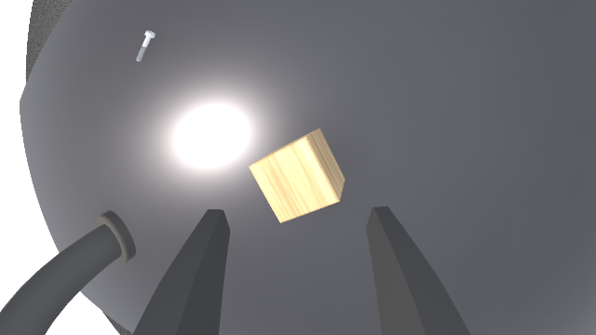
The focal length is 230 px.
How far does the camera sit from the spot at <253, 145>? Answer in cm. ~18.8 centimeters.
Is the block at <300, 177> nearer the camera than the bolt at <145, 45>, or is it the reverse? The block.
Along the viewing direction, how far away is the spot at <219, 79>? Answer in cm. ~17.9 centimeters.
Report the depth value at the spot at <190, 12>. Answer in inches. ~6.6 inches.
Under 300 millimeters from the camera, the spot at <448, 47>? Yes.
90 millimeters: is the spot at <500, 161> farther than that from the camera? Yes.
